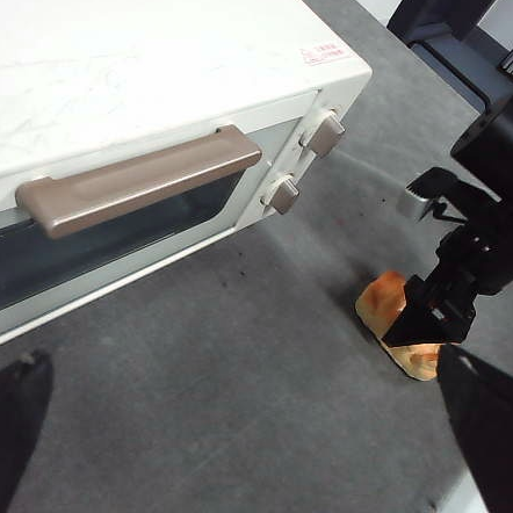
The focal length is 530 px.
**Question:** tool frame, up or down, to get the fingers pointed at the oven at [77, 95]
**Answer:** up

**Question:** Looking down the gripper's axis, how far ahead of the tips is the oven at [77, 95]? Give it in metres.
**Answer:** 0.157 metres

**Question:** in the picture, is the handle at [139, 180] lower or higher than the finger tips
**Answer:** higher

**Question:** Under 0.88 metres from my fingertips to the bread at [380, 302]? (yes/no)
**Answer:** yes

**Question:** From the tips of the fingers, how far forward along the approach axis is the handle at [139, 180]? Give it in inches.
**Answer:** 5.7 inches

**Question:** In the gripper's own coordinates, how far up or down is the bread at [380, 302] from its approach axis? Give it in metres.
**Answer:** down: 0.163 metres

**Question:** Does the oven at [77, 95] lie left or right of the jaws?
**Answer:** left

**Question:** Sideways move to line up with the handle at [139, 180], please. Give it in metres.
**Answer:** left: 0.053 metres

